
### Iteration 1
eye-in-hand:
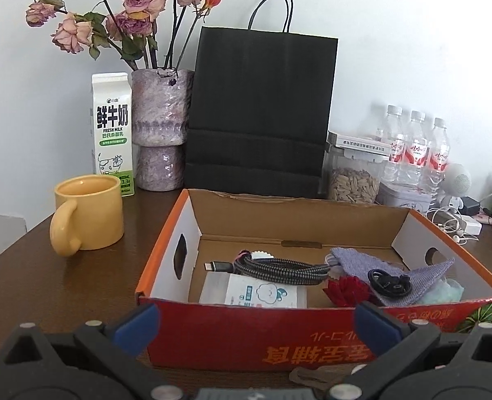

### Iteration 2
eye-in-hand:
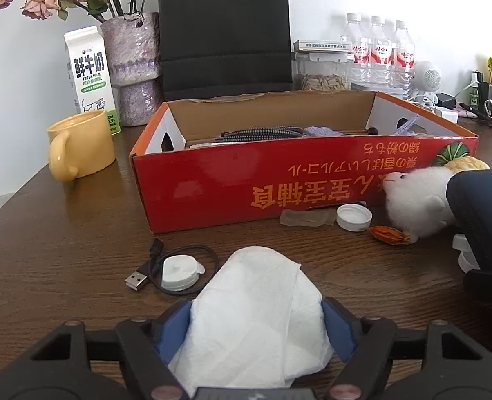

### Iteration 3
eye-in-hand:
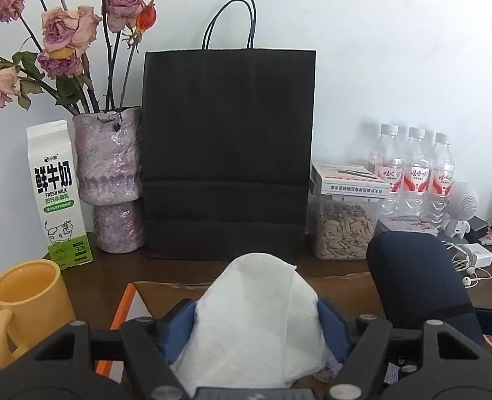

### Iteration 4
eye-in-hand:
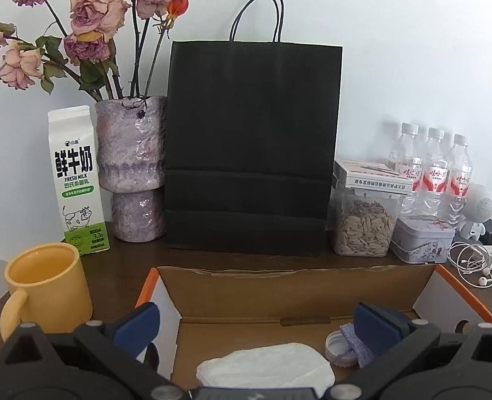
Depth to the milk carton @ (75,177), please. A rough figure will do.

409 mm

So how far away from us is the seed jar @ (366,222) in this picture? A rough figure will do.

456 mm

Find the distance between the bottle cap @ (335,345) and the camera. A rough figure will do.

261 mm

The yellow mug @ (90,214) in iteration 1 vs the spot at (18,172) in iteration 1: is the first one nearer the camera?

Yes

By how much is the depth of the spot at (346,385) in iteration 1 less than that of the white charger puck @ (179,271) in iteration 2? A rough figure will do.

137 mm

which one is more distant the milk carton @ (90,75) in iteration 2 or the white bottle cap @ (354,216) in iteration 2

The milk carton

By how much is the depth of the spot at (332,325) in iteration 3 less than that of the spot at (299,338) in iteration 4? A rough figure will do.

182 mm

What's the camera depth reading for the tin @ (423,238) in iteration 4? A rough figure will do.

443 mm

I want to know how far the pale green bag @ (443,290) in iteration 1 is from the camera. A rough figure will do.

235 mm

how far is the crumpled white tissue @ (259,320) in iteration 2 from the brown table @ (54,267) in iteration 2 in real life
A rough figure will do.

193 mm

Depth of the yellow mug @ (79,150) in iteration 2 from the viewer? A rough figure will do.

369 mm

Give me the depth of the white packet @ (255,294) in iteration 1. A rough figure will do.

229 mm

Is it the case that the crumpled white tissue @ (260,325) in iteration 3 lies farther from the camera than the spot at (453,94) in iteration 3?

No

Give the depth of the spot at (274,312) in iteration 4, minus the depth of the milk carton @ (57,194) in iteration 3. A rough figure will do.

-86 mm

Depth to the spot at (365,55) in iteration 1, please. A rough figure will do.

584 mm

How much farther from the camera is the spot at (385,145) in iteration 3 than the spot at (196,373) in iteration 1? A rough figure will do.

317 mm

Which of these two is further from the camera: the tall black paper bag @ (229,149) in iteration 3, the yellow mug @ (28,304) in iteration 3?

The tall black paper bag

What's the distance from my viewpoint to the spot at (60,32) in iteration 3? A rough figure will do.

283 mm

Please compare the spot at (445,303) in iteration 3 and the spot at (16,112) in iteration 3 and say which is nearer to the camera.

The spot at (445,303) in iteration 3

